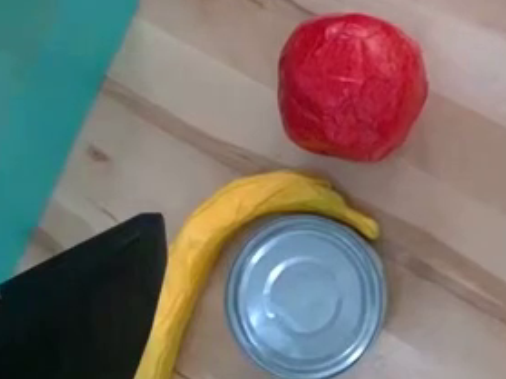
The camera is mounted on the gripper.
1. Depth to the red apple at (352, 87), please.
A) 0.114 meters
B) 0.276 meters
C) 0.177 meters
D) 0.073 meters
B
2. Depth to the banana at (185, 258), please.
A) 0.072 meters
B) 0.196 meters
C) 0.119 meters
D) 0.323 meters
D
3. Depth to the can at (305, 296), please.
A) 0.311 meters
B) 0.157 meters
A
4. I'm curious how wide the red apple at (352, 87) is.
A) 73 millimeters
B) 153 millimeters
A
